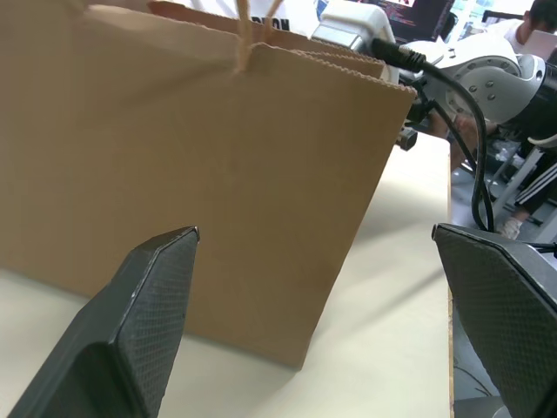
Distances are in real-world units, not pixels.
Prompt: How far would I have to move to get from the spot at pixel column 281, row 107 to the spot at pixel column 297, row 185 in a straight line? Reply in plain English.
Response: roughly 3.2 cm

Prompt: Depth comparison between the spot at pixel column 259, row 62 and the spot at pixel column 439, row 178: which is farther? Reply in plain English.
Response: The spot at pixel column 439, row 178 sits farther back.

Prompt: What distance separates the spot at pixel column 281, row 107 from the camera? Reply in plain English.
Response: 12.9 cm.

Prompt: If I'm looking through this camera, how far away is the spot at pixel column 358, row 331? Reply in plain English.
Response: Maybe 24.5 cm.

